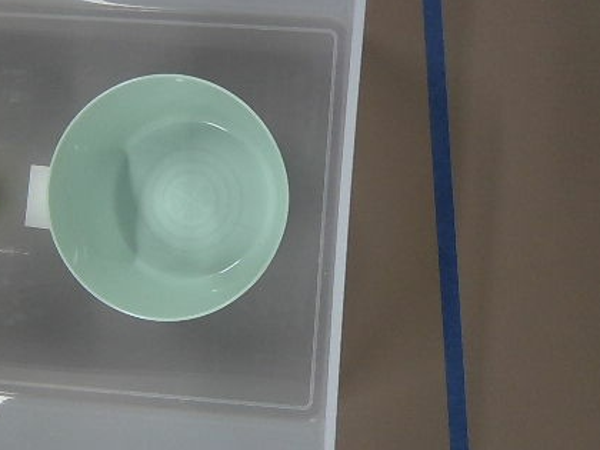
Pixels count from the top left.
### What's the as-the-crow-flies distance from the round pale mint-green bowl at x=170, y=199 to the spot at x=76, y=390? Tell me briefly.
It comes to 4.7 inches.

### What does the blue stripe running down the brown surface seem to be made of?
Adhesive tape

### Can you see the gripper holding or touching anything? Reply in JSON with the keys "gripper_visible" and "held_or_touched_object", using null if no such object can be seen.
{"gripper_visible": false, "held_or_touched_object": null}

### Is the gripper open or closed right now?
The gripper's fingers aren't visible in this photo, so I can't tell whether it is open or closed.

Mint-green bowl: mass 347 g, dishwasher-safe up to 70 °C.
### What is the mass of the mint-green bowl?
The mint-green bowl has a mass of 347 g.

